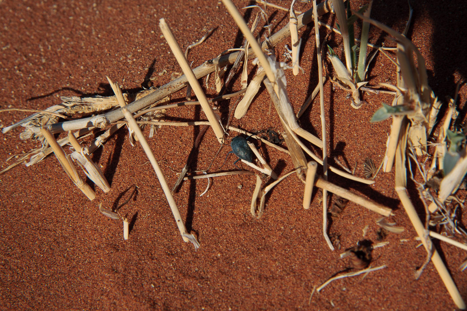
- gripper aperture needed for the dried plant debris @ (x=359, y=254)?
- 9 mm.
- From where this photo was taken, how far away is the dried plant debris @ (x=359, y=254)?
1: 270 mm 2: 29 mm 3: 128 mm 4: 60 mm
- 3
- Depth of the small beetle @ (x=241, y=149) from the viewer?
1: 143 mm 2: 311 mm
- 1
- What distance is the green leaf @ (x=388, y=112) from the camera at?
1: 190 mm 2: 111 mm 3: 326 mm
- 2
